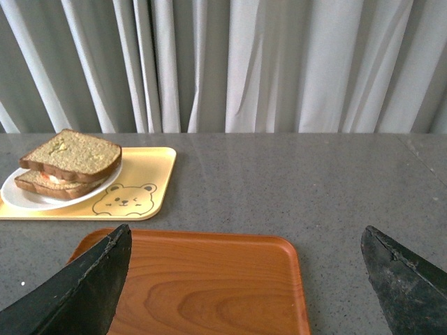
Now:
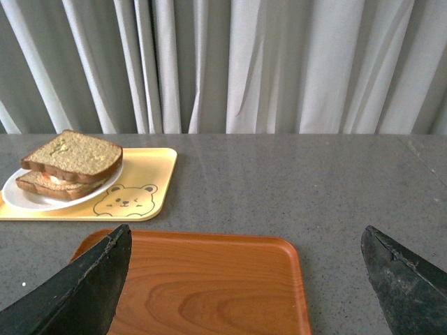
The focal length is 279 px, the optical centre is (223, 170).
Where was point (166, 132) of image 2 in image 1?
[165, 131]
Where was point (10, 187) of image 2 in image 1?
[8, 186]
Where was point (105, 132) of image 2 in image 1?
[104, 132]
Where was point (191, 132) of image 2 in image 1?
[190, 132]
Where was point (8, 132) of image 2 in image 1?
[7, 132]
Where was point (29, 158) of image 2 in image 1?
[28, 158]
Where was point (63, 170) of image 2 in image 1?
[62, 169]
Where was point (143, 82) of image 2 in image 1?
[142, 82]
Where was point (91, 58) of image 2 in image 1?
[90, 58]
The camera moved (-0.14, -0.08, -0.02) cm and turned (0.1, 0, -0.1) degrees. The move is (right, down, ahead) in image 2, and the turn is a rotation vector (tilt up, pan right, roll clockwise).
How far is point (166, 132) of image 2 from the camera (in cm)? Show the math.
Match in image 1: (165, 131)
Lens distortion: small
Corrected for the turn = (165, 131) rotated by (-0.1, 0, 0.1) degrees = (165, 131)
Parallax in x = 165 - 166 = -1 px, too small to triangulate
Depth by eye ≈ 71.4 cm
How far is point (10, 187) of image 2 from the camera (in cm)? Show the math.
Match in image 1: (8, 186)
Lens distortion: small
Corrected for the turn = (8, 186) rotated by (-0.1, 0, 0.1) degrees = (8, 186)
Parallax in x = 8 - 10 = -2 px, too small to triangulate
Depth by eye ≈ 50.0 cm
